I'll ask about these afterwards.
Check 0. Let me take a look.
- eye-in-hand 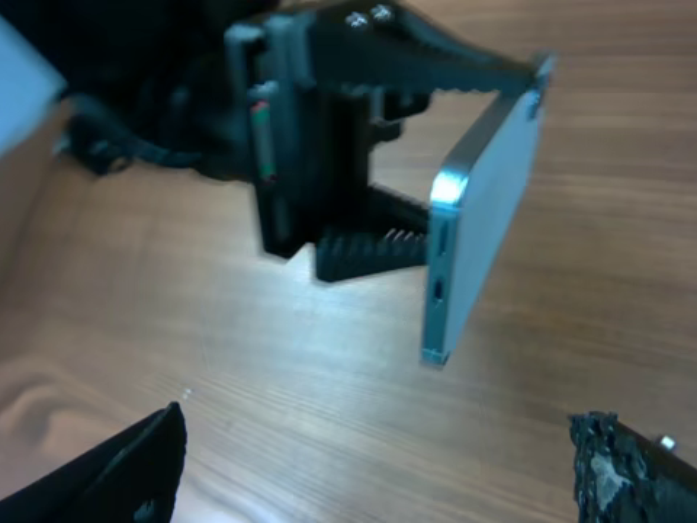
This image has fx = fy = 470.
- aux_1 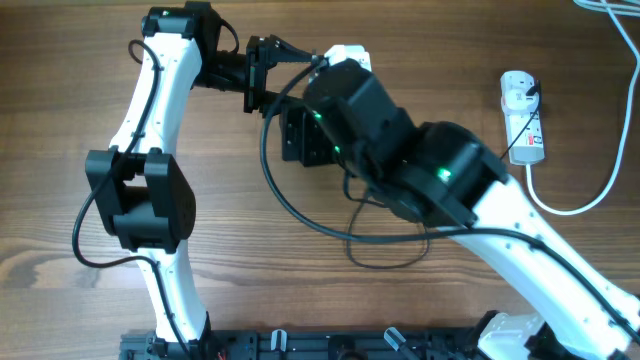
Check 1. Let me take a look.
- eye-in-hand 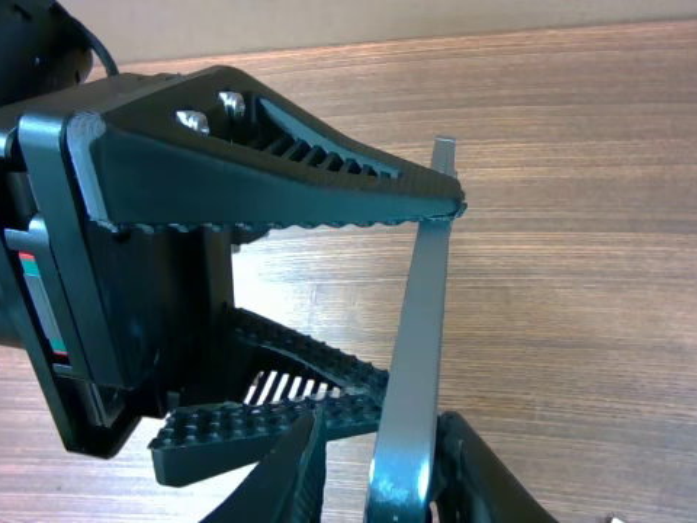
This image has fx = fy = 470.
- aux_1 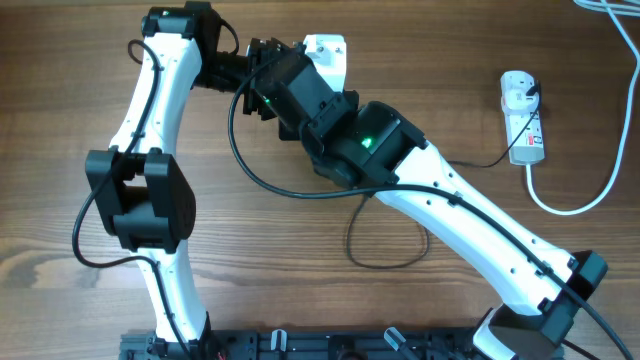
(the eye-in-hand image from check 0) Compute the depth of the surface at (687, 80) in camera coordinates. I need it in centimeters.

About 42.5 centimetres.

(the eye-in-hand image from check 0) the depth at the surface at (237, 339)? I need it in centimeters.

Its depth is about 54.0 centimetres.

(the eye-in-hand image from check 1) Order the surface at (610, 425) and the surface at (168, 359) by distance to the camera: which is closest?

It looks like the surface at (168, 359) is nearer.

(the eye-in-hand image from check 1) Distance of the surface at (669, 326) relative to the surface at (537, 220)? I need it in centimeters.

13.5 centimetres

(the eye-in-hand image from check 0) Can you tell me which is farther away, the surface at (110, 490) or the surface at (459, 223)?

The surface at (459, 223) is further.

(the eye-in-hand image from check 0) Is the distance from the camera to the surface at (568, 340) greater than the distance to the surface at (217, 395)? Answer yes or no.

No

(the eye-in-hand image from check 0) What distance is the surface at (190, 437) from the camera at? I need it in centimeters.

Approximately 52.5 centimetres.

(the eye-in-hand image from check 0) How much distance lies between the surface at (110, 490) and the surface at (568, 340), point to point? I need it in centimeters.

I'd say 40.1 centimetres.

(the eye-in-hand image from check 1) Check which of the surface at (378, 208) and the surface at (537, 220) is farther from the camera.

The surface at (537, 220) is farther.

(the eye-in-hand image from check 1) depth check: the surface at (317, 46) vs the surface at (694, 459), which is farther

The more distant is the surface at (317, 46).

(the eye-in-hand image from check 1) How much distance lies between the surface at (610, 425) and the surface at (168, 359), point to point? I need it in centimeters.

Approximately 32.8 centimetres.

